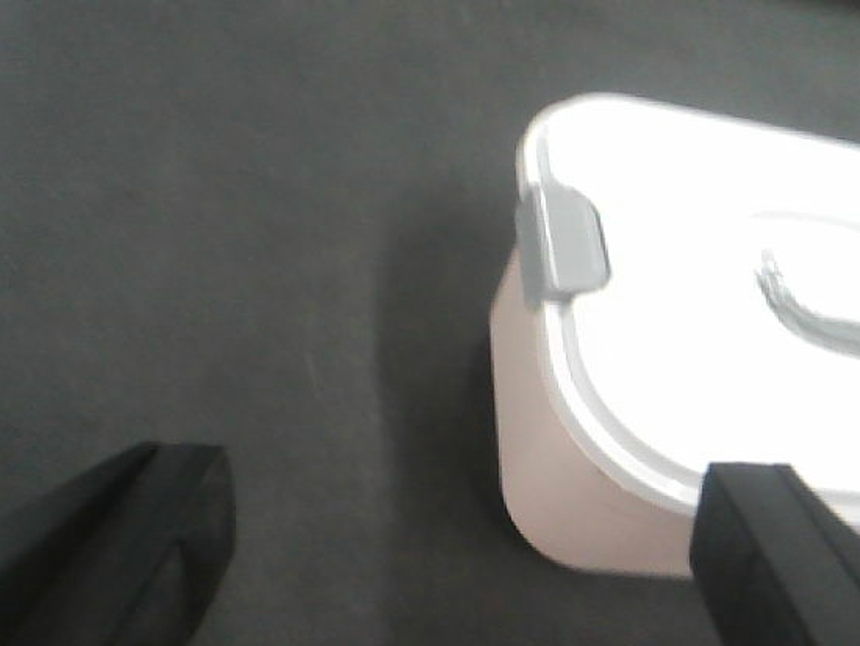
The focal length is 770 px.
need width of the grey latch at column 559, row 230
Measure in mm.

37 mm.

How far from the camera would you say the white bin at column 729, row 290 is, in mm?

357 mm.

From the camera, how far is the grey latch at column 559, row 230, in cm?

34.6 cm.

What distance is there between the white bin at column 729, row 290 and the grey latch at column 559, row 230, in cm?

8.5 cm.

